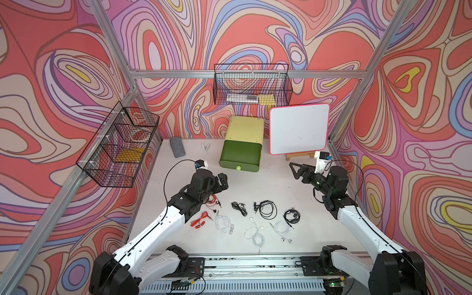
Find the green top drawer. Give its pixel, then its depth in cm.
(242, 155), 94.0 cm
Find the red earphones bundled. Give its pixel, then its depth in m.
(204, 214), 0.884 m
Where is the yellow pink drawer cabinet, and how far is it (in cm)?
(241, 128), 97.3 cm
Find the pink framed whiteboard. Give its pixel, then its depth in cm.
(297, 128), 102.7 cm
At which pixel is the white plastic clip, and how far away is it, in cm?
(204, 148), 114.2 cm
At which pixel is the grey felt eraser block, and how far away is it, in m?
(176, 142), 1.166 m
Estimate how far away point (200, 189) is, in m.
0.596
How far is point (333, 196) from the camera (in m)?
0.647
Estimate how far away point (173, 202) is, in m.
0.552
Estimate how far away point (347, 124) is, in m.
1.090
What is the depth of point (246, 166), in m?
0.855
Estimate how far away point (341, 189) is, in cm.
63.0
